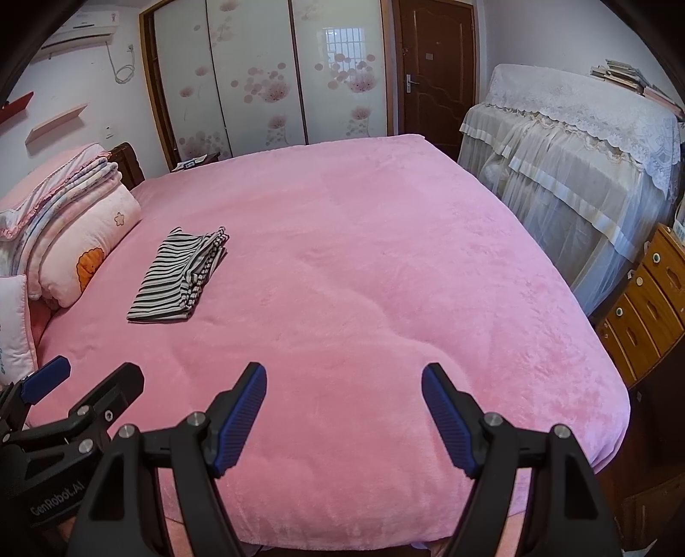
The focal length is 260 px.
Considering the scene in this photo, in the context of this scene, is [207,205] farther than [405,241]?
Yes

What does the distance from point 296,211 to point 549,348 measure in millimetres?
726

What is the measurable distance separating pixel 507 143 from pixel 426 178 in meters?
0.81

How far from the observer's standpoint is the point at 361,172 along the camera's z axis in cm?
94.0

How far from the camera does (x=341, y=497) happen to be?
0.25 meters

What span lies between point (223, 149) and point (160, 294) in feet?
6.72

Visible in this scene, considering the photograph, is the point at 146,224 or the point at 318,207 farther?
the point at 146,224

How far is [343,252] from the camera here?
579 millimetres

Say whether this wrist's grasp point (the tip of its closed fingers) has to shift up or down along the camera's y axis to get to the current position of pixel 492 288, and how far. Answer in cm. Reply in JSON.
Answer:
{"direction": "up", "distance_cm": 4.9}

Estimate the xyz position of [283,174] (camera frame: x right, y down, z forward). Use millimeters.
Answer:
(-260, -518, 1024)

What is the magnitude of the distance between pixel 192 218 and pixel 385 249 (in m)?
0.72

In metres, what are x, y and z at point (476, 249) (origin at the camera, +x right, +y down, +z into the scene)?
(0.306, -0.106, 0.548)

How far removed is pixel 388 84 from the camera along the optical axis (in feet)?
5.25

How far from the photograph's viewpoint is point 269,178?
1.01 meters

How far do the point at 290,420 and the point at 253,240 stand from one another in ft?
1.58

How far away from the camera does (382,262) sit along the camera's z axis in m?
0.54

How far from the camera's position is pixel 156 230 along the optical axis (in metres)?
0.82

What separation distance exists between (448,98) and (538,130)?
1761 mm

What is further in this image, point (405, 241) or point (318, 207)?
point (318, 207)

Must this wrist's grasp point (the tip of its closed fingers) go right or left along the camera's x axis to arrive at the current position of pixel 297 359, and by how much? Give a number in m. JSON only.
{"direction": "left", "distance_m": 0.074}

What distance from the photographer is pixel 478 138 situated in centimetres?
138.5

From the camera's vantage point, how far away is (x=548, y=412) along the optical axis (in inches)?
11.01

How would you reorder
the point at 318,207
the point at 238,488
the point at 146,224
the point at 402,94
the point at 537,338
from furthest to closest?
the point at 402,94
the point at 146,224
the point at 318,207
the point at 537,338
the point at 238,488

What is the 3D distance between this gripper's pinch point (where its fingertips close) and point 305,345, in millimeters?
298

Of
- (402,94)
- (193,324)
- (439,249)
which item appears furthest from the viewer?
(402,94)

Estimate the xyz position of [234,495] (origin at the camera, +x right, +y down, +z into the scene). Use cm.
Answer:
(-14.1, 25.8, 24.5)

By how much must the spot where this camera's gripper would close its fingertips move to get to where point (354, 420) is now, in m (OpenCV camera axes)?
(0.013, 0.133, 0.197)
